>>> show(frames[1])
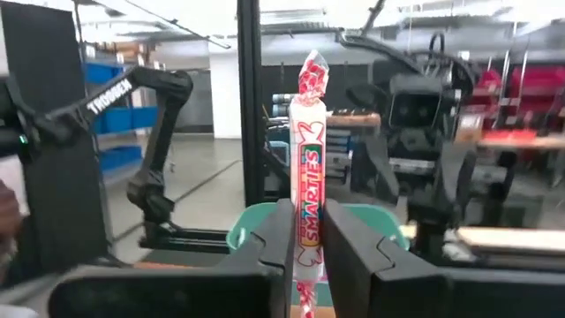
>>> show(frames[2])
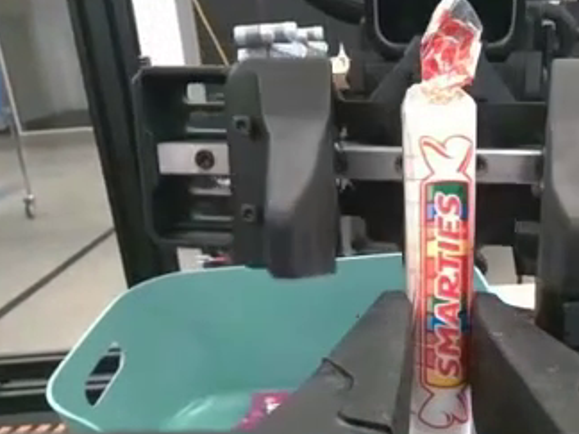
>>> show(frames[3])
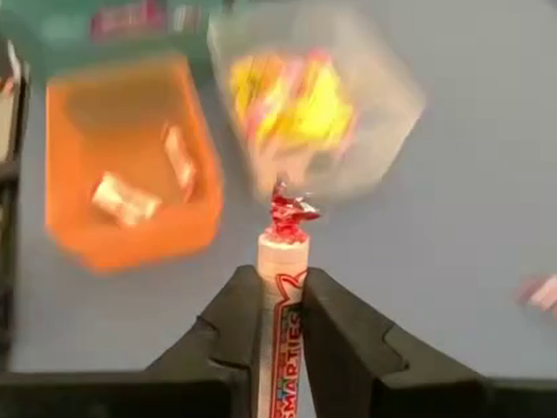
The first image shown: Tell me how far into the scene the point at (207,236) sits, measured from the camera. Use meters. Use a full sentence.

The estimated depth of the point at (207,236) from the camera is 0.67 m.

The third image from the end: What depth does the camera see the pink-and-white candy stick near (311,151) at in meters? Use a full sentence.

The range from the camera to the pink-and-white candy stick near (311,151) is 0.10 m.

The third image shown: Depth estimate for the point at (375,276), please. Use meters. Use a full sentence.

The point at (375,276) appears at a camera distance of 0.34 m.

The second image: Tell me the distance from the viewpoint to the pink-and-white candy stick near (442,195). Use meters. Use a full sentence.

The z-distance from the camera to the pink-and-white candy stick near (442,195) is 0.09 m.

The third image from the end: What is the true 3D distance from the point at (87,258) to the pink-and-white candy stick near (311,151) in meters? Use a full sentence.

Measured point to point, the point at (87,258) and the pink-and-white candy stick near (311,151) are 2.47 m apart.

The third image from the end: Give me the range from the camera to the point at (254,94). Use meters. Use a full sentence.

The point at (254,94) is at a depth of 0.54 m.

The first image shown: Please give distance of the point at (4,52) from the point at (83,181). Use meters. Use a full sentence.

The point at (4,52) and the point at (83,181) sit about 0.83 m from each other.

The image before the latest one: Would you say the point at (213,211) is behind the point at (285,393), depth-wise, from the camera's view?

no

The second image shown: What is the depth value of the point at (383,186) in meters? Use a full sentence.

The point at (383,186) appears at a camera distance of 0.17 m.

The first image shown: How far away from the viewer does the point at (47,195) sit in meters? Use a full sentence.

Relative to the camera, the point at (47,195) sits at a depth of 1.77 m.

